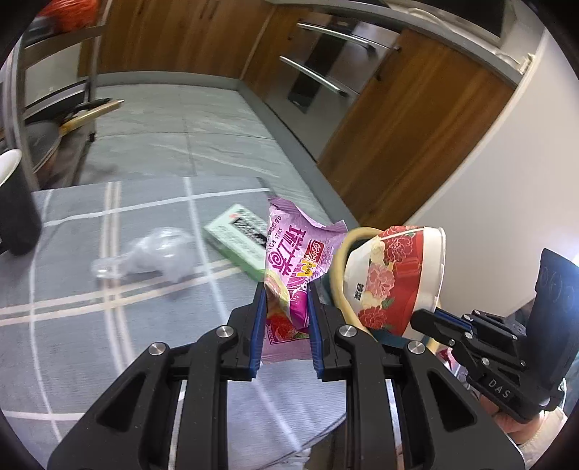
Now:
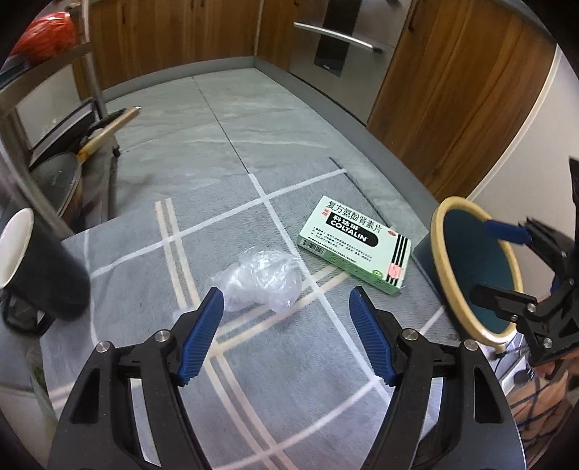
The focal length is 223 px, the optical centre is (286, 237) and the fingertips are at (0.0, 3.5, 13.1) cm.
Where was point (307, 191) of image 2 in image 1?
[227, 199]
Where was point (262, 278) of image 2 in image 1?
[160, 245]
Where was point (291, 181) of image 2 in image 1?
[217, 189]
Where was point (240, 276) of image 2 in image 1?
[147, 241]
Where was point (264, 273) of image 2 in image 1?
[162, 241]
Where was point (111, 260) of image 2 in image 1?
[62, 217]
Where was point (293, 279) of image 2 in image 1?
[183, 251]
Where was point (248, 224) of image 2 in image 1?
[172, 214]
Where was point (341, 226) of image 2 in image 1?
[242, 229]
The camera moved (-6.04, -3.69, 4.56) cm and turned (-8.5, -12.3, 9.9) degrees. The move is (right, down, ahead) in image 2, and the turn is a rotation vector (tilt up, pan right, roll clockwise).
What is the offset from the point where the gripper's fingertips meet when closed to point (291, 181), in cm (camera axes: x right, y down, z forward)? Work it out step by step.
In image 1: (217, 189)
Lens distortion: too large to triangulate
Depth by eye: about 29.6 cm
Right of the camera: about 0.7 cm
Down from the camera: about -7.6 cm
From the fingertips = (right, down, depth) - fingertips = (0.7, -7.6, 29.6) - (0.0, 3.5, 13.1) = (0.7, -11.1, 16.5) cm
Is that point where the fingertips would close? no
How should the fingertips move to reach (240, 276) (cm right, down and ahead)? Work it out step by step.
In image 1: (147, 241)
Lens distortion: too large to triangulate
Depth by eye: about 17.3 cm
Right of the camera = (x - centre x) * depth / focal length = (240 - 286) * 17.3 / 223 = -3.6 cm
Down from the camera = (y - centre y) * depth / focal length = (276 - 237) * 17.3 / 223 = 3.0 cm
From the fingertips = (right, down, depth) - fingertips = (-3.6, 3.0, 17.3) - (0.0, 3.5, 13.1) = (-3.6, -0.5, 4.2) cm
Is that point where the fingertips would close? no
